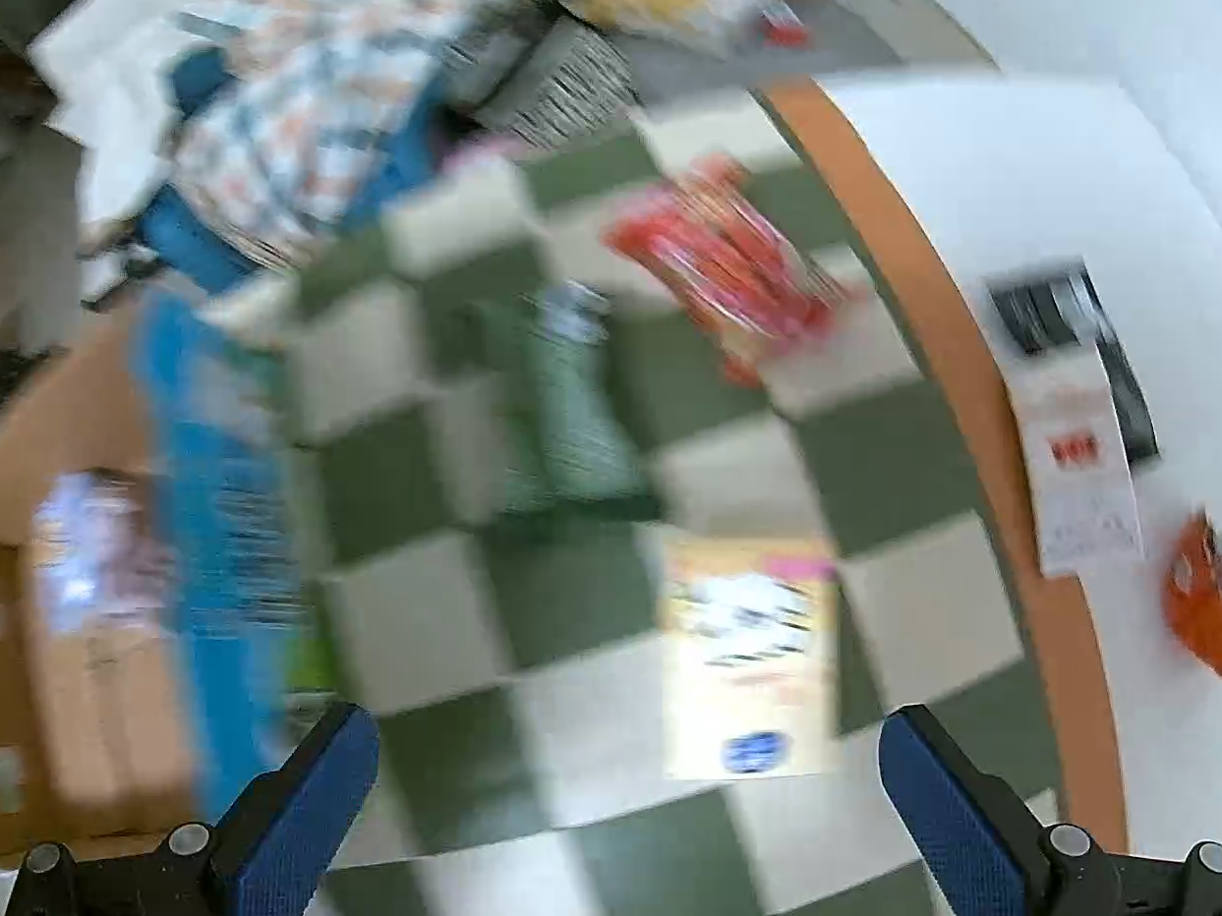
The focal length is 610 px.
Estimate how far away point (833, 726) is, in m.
0.26
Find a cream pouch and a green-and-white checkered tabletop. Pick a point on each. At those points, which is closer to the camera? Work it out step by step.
Cream pouch: pixel (750, 655), depth ≈ 22.0 cm
Green-and-white checkered tabletop: pixel (591, 862), depth ≈ 25.7 cm
Comparison: 22.0 < 25.7
Closer to the camera: cream pouch
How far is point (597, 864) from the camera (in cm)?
25.7
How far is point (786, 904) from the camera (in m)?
0.25
